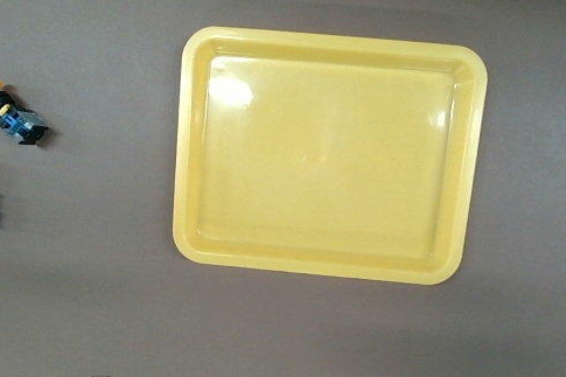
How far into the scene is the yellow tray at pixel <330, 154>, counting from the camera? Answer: About 53.2 centimeters.
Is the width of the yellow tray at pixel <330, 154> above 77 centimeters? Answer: no
